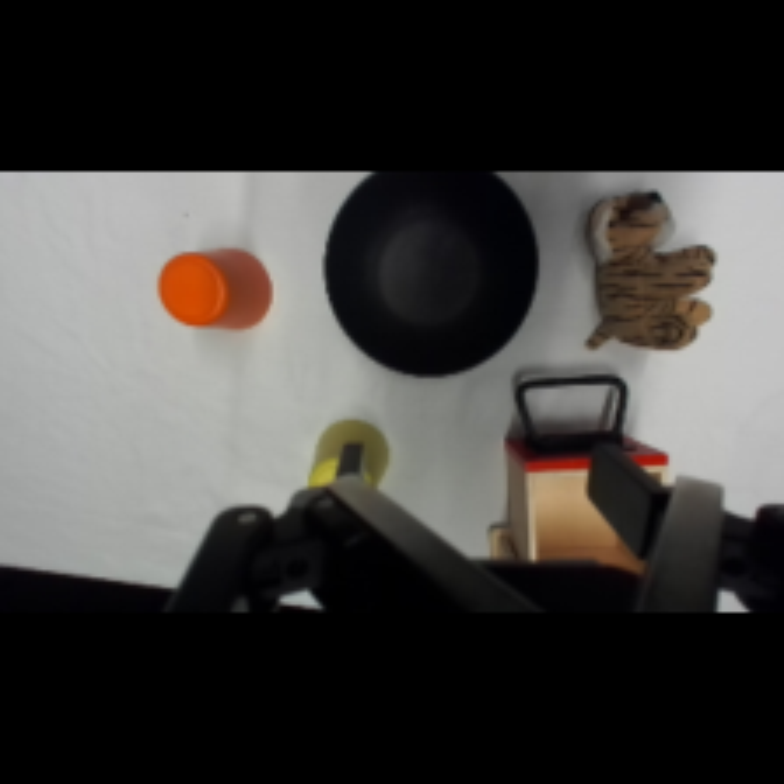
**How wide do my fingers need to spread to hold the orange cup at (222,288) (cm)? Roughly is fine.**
~6 cm

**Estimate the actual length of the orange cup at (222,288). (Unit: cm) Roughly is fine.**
~10 cm

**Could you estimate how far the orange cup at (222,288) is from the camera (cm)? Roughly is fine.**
~34 cm

